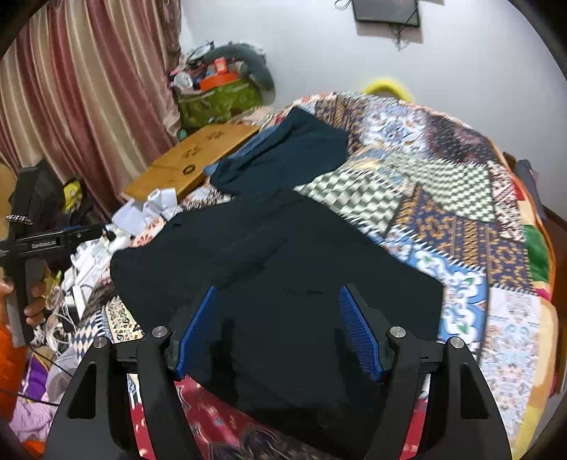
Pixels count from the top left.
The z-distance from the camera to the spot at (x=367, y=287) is 19.3cm.
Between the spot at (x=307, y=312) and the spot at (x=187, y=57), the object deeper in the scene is the spot at (x=187, y=57).
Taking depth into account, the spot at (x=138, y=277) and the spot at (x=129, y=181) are 151.9cm apart.
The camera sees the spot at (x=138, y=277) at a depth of 21.2cm.
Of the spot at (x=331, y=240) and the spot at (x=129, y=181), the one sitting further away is the spot at (x=129, y=181).
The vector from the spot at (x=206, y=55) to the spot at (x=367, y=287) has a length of 194.1cm.
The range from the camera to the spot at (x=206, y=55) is 125.2cm.
